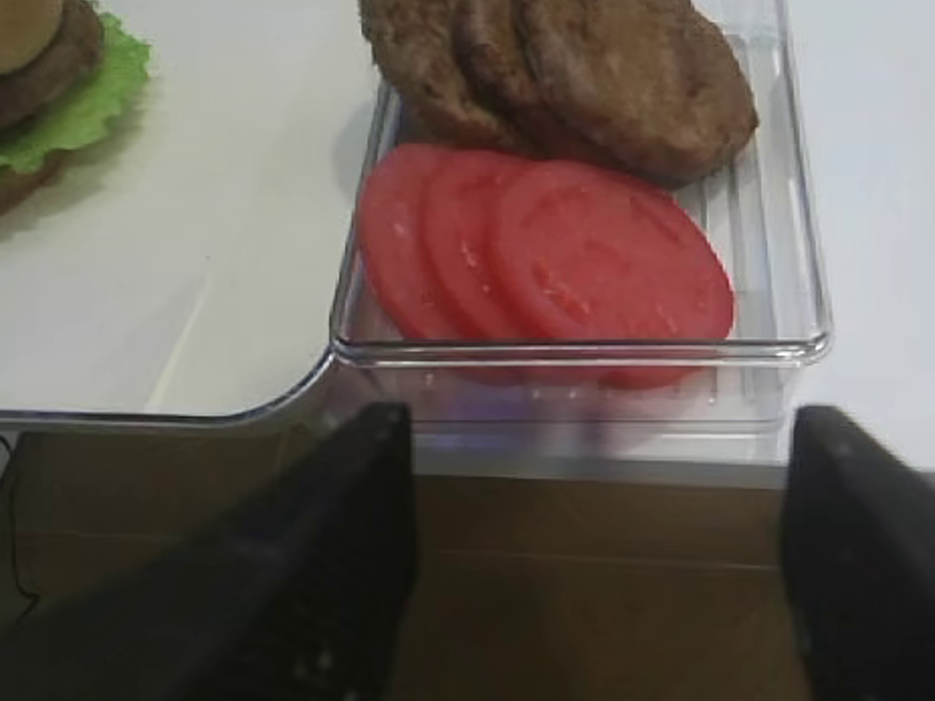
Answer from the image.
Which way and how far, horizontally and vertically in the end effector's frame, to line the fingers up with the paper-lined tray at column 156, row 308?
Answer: left: 0.145 m, down: 0.062 m
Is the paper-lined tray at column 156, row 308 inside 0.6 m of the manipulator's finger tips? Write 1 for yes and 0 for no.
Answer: 1
